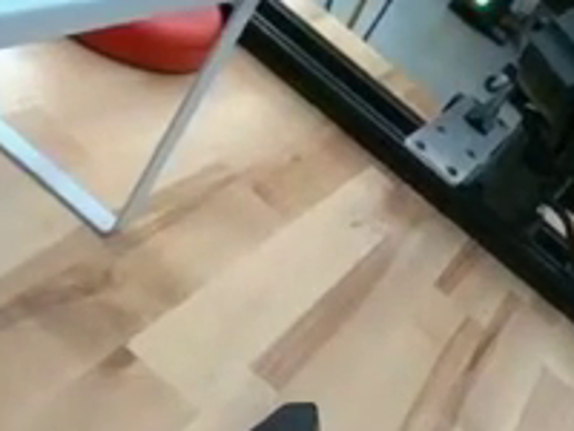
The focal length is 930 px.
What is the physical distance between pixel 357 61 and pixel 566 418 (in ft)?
1.163

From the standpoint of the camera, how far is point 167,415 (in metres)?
0.388

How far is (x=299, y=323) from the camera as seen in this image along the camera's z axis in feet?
1.588

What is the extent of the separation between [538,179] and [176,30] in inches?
10.53

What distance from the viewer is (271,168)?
0.590m

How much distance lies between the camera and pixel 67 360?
0.383 meters

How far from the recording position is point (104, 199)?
47.6 cm

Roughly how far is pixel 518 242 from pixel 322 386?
0.265 meters

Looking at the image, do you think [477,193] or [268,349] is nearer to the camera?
[268,349]

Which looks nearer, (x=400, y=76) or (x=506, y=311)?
(x=506, y=311)

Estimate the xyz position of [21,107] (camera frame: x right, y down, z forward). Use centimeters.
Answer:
(-13.4, -5.4, 49.9)

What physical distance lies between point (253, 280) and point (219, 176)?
8.6 cm

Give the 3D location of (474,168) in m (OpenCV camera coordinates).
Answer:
(0.139, -0.034, 0.677)

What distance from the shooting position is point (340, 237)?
57.3 cm

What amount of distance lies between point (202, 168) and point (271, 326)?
12.0 centimetres

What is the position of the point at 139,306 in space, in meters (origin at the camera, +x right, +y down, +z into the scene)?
(-0.066, 0.042, 0.429)

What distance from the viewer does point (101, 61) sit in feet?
1.889

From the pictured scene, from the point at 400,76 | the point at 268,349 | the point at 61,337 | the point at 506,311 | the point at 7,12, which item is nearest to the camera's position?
the point at 7,12

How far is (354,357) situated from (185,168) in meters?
0.146

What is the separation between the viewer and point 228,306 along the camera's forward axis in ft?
1.519

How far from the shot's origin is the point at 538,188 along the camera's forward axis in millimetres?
656

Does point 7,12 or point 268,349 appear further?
point 268,349

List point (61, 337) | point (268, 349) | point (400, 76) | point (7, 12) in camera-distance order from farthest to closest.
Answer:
point (400, 76)
point (268, 349)
point (61, 337)
point (7, 12)
